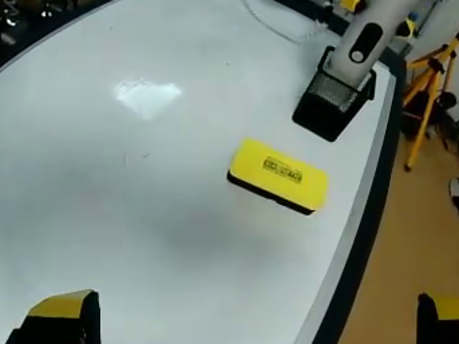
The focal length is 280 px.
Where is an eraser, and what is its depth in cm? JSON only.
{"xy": [279, 176], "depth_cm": 30.6}
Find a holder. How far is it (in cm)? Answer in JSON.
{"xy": [332, 103], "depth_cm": 34.9}
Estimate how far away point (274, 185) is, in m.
0.301
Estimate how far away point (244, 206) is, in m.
0.305
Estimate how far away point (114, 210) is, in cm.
26.0
